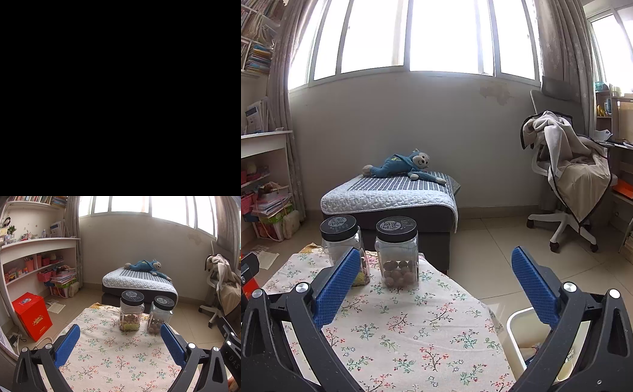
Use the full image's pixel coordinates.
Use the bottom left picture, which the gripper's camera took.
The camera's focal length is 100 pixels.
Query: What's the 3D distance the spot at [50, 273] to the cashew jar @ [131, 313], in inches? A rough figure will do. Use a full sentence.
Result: A string stretched from the spot at [50, 273] to the cashew jar @ [131, 313] would measure 46 inches.
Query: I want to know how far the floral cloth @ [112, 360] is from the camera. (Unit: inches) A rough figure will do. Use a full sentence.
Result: In this image, the depth of the floral cloth @ [112, 360] is roughly 12 inches.
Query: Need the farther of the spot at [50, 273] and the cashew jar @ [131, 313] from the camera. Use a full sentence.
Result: Depth comparison of the spot at [50, 273] and the cashew jar @ [131, 313]: the farther is the spot at [50, 273].
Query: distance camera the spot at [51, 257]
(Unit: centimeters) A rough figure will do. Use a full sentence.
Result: In this image, the depth of the spot at [51, 257] is roughly 97 centimeters.
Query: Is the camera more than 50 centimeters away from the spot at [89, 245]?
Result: yes
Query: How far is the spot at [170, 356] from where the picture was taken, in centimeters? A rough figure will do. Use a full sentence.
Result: From where the picture was taken, the spot at [170, 356] is about 31 centimeters away.
